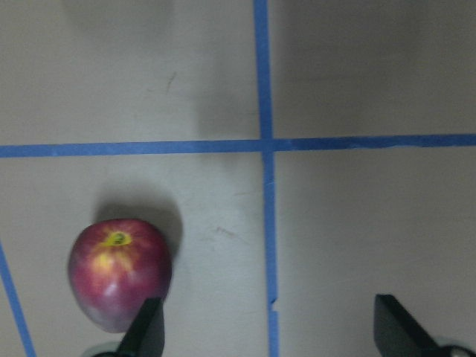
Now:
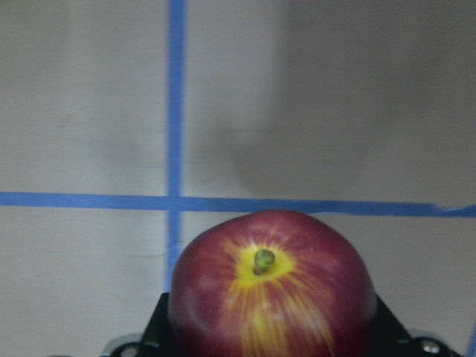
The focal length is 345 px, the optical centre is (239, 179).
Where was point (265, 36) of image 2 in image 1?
out of view
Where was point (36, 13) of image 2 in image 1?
out of view
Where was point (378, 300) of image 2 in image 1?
on the gripper
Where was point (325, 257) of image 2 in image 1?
moved
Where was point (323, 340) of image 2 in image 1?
moved
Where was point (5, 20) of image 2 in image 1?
out of view
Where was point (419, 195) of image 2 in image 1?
out of view
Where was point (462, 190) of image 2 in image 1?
out of view
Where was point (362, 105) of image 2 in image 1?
out of view
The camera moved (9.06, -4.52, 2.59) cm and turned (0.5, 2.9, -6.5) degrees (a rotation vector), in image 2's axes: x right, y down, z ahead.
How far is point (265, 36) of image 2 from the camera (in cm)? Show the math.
In image 1: out of view, so can't triangulate
Estimated depth ~ 19.7 cm
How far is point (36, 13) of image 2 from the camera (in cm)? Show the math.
In image 1: out of view, so can't triangulate
Estimated depth ~ 19.2 cm
